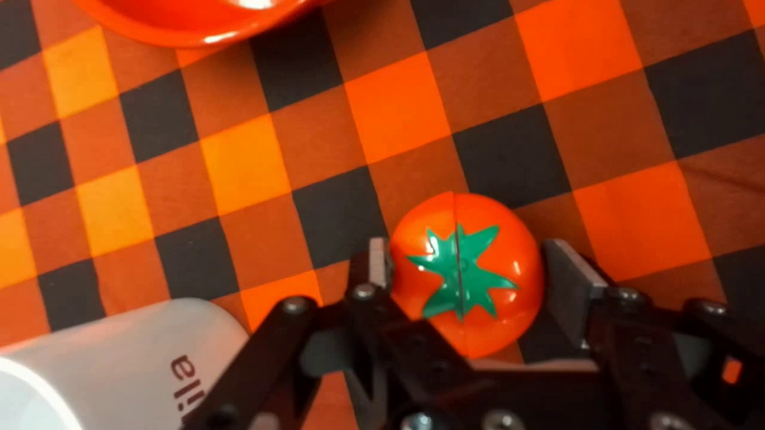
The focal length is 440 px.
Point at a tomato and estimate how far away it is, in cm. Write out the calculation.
Location: (468, 278)
Edges: (400, 222), (535, 316)
Size in pixels = √((535 - 400)² + (316 - 222)²) = 165 px
Actual size ≈ 5.8 cm
Distance from the camera = focal length · actual size / size in pixels = 440 · 5.8 / 165 = 15.5 cm
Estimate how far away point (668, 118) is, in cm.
17.7
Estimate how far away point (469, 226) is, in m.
0.152
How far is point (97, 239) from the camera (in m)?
0.239
